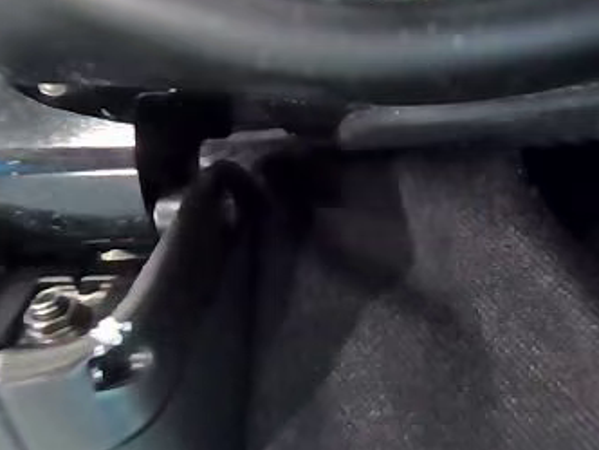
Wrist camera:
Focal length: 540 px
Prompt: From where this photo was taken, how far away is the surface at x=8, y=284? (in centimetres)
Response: The distance from the camera to the surface at x=8, y=284 is 7.3 centimetres.

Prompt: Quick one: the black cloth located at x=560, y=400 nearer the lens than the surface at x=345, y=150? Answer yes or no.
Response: Yes.

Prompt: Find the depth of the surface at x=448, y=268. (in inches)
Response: The surface at x=448, y=268 lies at roughly 2.7 inches from the camera.

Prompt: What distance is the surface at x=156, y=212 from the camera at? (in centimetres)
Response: From the lens, the surface at x=156, y=212 is about 7.1 centimetres away.

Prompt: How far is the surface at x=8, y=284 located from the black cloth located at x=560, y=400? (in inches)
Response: The distance separating the surface at x=8, y=284 and the black cloth located at x=560, y=400 is roughly 2.7 inches.

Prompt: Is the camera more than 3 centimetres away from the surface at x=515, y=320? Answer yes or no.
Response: Yes.

